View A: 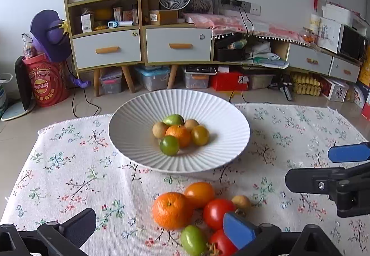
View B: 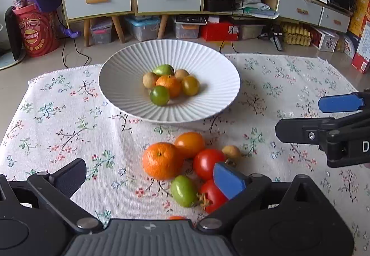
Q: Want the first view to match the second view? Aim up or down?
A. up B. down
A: B
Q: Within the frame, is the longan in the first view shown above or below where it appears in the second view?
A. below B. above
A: A
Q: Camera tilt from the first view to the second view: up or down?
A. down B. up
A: A
